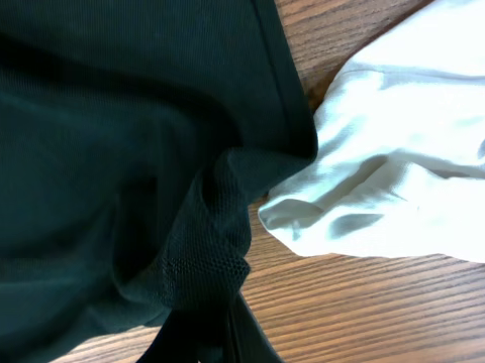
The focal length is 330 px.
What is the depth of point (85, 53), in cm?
13.5
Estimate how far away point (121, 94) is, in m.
0.140
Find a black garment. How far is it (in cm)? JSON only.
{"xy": [100, 120], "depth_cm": 14.6}
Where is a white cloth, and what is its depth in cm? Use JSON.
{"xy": [414, 188], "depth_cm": 12.6}
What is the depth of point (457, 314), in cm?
20.6
